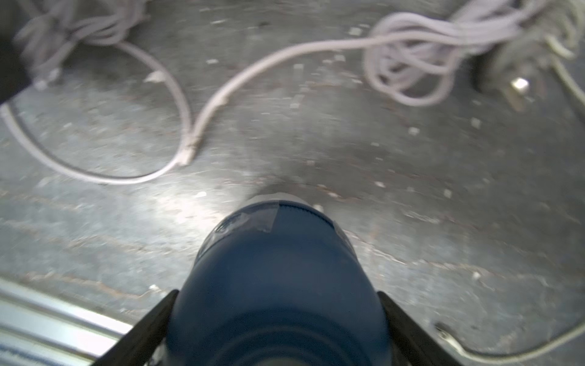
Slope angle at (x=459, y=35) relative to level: 9 deg
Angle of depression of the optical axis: 80 deg
